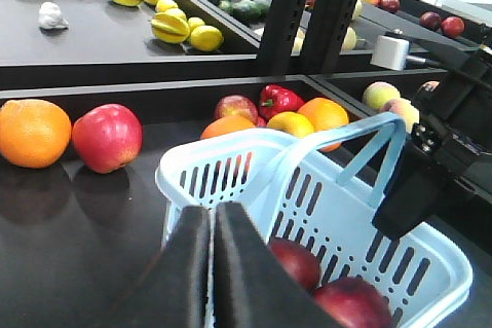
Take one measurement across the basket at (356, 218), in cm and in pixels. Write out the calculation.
Actual size ≈ 27.7 cm
Opposite edges: (208, 140), (472, 279)
Size in the image = √((472 − 208)² + (279 − 140)²) = 298 px
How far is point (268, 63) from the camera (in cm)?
102.1
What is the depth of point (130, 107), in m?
0.83
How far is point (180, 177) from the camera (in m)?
0.53
